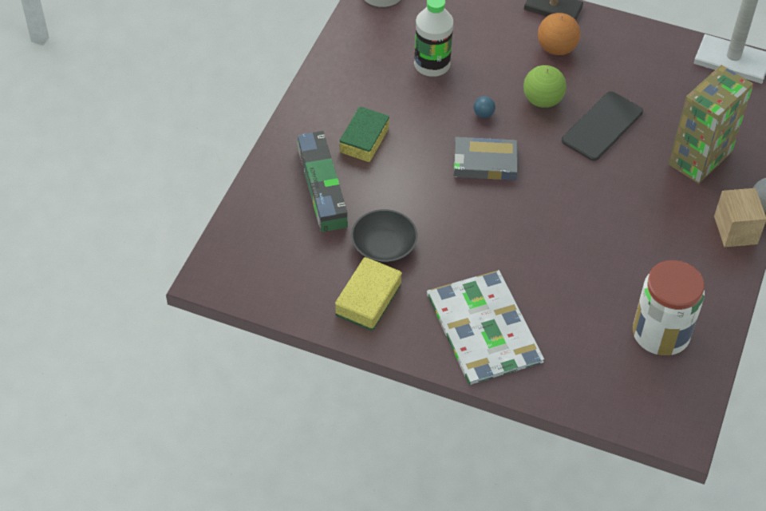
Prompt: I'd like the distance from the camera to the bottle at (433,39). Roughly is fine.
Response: 248cm

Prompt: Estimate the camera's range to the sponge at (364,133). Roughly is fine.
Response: 242cm

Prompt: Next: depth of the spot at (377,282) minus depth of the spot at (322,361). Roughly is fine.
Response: -98cm

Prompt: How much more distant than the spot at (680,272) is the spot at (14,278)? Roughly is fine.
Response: 121cm

